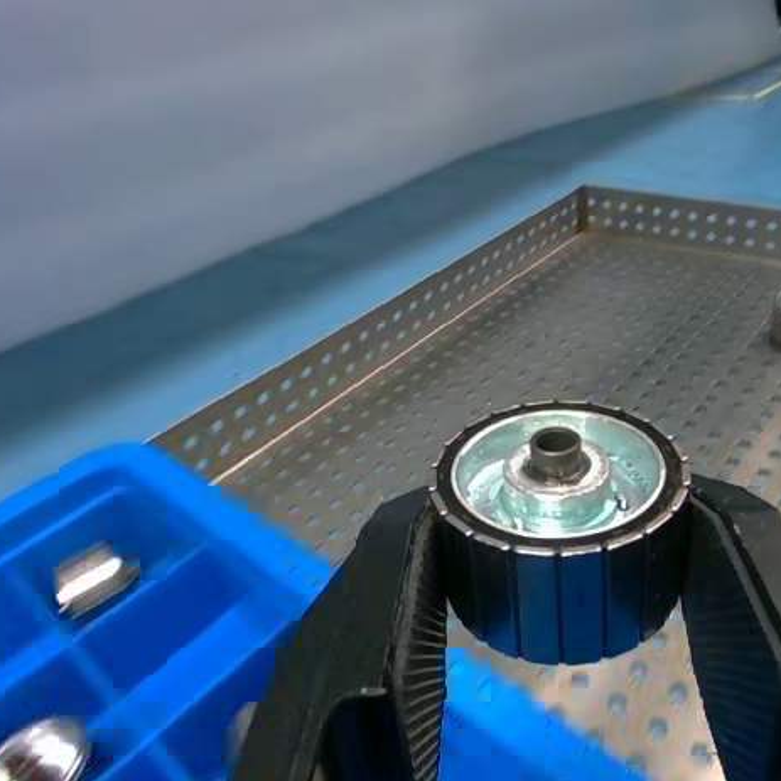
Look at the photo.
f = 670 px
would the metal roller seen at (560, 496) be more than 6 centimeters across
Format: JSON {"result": false}
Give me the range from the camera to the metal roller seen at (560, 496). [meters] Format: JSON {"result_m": 0.084}
